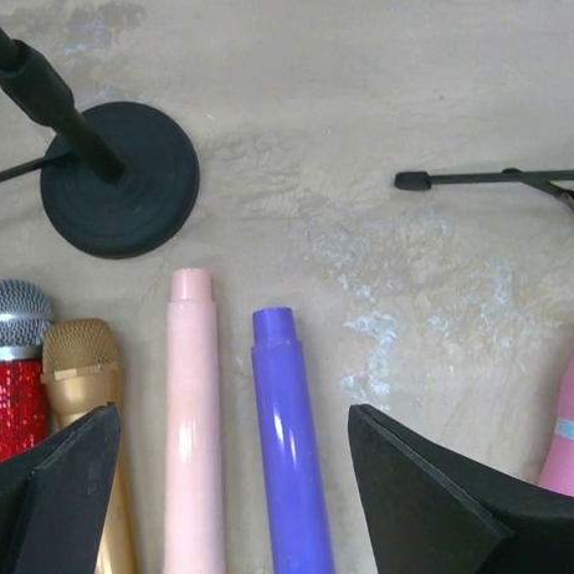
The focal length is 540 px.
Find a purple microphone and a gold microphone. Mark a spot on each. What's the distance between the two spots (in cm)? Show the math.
Purple microphone: at (300, 536), depth ≈ 29.2 cm
Gold microphone: at (80, 347), depth ≈ 31.6 cm
Difference across the image ≈ 16.1 cm
Depth difference = 31.6 - 29.2 = 2.4 cm
Straight-line distance = sqrt(difference across the image^2 + depth difference^2) = sqrt(16.1^2 + 2.4^2) = 16.3 cm
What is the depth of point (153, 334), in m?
0.354
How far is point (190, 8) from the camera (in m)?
0.391
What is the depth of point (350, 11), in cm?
37.5
